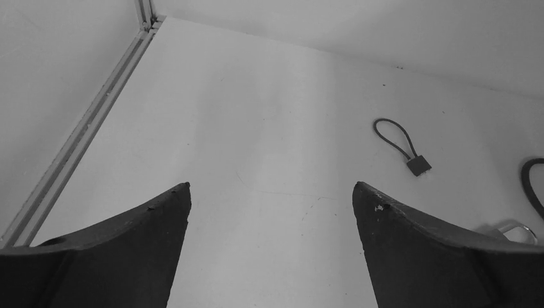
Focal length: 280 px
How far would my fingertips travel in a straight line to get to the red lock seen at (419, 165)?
43.5cm

